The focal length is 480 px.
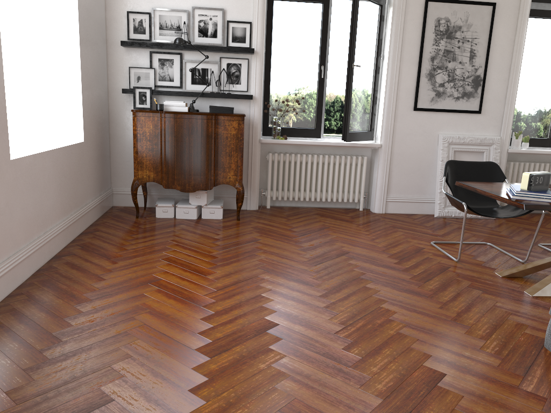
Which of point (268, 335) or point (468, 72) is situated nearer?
point (268, 335)

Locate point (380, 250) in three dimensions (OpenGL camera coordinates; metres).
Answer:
(1.01, -0.32, -4.61)

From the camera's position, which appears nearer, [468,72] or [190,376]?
[190,376]

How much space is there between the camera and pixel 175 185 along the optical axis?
5.29 m

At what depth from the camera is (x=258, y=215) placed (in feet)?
19.1

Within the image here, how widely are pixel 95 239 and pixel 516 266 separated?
3.79m

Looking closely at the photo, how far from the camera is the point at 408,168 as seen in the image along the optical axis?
6201 mm

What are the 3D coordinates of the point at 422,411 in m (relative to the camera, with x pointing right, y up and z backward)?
(0.66, -0.88, -2.15)

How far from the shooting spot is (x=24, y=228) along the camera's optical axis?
345cm

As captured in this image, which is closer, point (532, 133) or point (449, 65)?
point (449, 65)

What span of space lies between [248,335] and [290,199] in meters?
3.63

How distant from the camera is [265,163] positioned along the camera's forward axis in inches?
252

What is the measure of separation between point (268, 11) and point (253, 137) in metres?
1.56

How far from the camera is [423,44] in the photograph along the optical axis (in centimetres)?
584

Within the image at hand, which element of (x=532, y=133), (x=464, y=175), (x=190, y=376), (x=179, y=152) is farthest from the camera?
(x=532, y=133)

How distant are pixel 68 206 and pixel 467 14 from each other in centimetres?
506

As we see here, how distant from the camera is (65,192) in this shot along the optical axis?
4305mm

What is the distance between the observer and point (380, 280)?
378 centimetres

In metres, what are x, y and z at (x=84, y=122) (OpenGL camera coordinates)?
(-1.92, 0.94, -4.79)

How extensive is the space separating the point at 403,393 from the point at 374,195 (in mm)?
4193

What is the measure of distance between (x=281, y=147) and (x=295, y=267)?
2.73 m

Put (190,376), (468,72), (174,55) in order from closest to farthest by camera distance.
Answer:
1. (190,376)
2. (174,55)
3. (468,72)

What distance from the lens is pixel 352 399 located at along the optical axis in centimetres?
221
